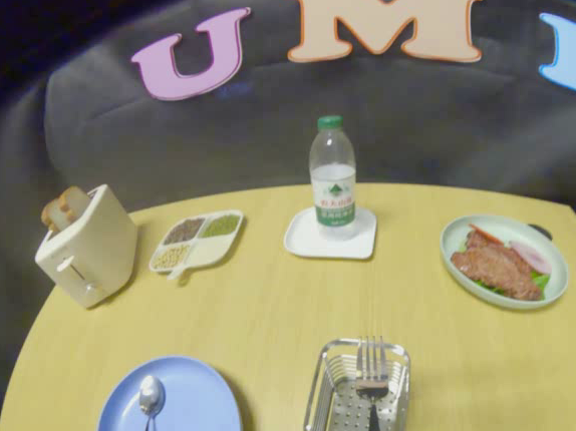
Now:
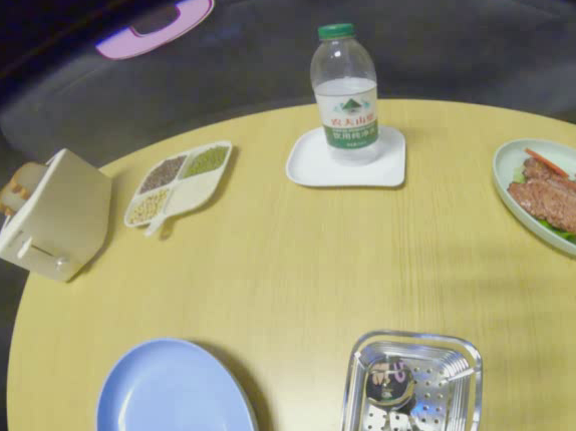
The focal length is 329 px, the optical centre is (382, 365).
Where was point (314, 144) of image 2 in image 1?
[307, 221]
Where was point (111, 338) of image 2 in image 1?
[124, 358]
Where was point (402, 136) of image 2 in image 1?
[374, 217]
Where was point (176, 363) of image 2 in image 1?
[181, 376]
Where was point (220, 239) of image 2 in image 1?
[227, 291]
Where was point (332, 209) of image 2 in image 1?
[316, 275]
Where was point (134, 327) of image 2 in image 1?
[147, 351]
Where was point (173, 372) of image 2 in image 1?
[177, 383]
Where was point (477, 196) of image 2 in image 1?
[427, 266]
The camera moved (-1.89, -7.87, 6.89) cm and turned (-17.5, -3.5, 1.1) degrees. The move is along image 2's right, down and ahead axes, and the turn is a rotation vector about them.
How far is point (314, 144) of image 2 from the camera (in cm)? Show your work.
In image 1: (307, 221)
Lens distortion: too large to triangulate
Depth by eye ≈ 32.8 cm
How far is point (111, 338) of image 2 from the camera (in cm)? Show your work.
In image 1: (124, 358)
Lens distortion: too large to triangulate
Depth by eye ≈ 30.0 cm
